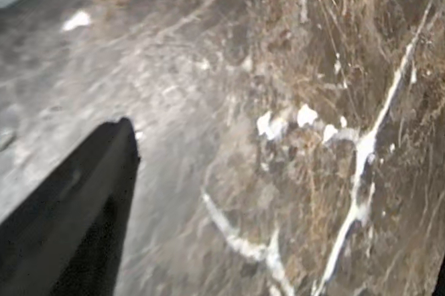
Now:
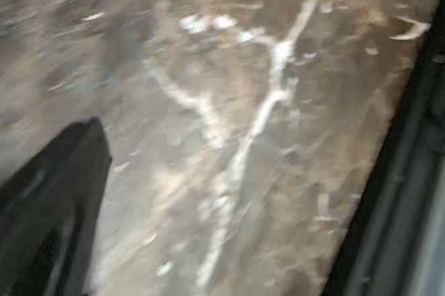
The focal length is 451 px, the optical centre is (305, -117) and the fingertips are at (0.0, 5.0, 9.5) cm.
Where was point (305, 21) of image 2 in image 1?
[391, 98]
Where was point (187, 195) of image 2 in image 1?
out of view
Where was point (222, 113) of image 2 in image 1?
[293, 258]
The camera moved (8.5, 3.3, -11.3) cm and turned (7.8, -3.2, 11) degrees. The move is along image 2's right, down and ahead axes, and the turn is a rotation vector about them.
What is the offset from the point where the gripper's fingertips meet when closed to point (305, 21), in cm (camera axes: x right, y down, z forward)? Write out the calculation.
Match in image 1: (391, 98)
Lens distortion: small
With the camera's turn undone = (391, 98) rotated by (-7.8, 3.2, -11) degrees = (475, 157)
Shift in x = 475 - 305 = 170 px
Pixels from centre = 475 - 305 = 170 px
Depth = (focal length · move right - pixels from centre · move ahead) / shift = (451 · 8.5 - 170 · (-11.3)) / 170 = (3833.5 - (-1921)) / 170 = 5754.5 / 170 = 33.9 cm
Right of the camera ≈ 0.0 cm
Down from the camera ≈ 9.6 cm
From the fingertips = (right, down, depth) - fingertips = (0.0, 9.6, 33.9) - (0.0, 5.0, 9.5) = (0.0, 4.6, 24.4) cm
If I closed now, would that point be between the fingertips? no
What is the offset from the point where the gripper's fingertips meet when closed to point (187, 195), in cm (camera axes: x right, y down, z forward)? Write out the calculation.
Match in image 1: out of view, so can't triangulate
Depth by eye ≈ 24.7 cm
Right of the camera ≈ -6.5 cm
Down from the camera ≈ 16.0 cm
From the fingertips = (right, down, depth) - fingertips = (-6.5, 16.0, 24.7) - (0.0, 5.0, 9.5) = (-6.5, 11.0, 15.2) cm
If I closed now, would that point be between the fingertips? no
